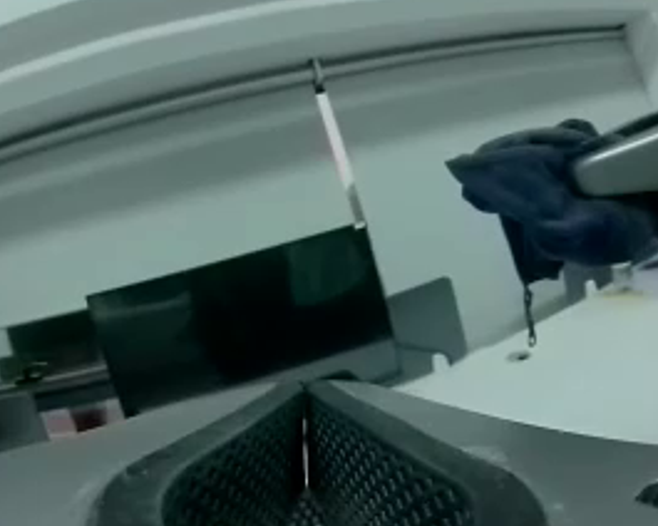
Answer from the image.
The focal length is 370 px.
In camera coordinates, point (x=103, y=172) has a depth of 43in.
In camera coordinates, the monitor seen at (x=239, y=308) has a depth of 31in.
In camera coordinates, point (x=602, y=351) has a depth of 33in.
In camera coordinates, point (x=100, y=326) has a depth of 28in.
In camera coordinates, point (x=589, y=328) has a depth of 38in.
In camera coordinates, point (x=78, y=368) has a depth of 47in.
